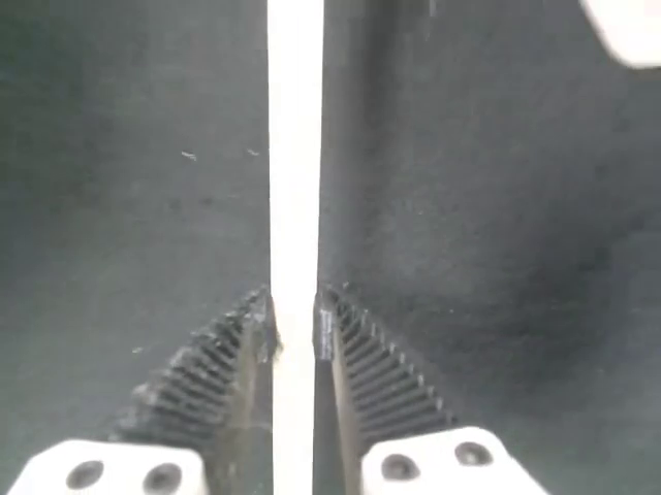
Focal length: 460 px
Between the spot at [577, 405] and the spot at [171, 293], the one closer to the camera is the spot at [171, 293].
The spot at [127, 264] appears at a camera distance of 146 mm.
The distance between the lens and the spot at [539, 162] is 149 mm.
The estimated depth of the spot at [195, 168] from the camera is 140 mm.
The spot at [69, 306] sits 148 mm from the camera.
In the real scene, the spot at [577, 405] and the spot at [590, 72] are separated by 117 mm, point to point.
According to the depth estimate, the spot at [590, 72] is 143 mm from the camera.
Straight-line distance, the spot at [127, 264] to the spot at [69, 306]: 23 mm.
